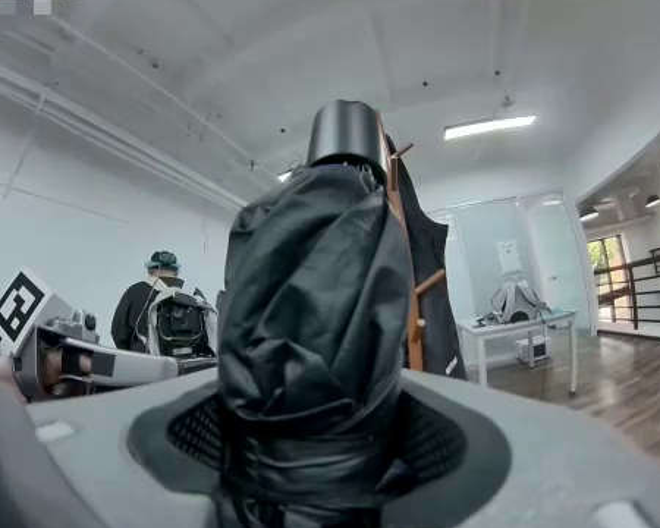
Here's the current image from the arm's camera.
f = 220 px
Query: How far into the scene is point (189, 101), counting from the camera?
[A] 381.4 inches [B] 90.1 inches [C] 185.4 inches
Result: [B] 90.1 inches
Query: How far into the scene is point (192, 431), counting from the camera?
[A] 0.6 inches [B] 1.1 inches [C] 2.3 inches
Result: [C] 2.3 inches
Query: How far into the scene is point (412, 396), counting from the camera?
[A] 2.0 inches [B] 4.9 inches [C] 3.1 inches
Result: [C] 3.1 inches
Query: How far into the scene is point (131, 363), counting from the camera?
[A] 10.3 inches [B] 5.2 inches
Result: [B] 5.2 inches
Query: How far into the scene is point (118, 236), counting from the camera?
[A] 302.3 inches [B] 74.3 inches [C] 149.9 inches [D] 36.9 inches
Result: [B] 74.3 inches
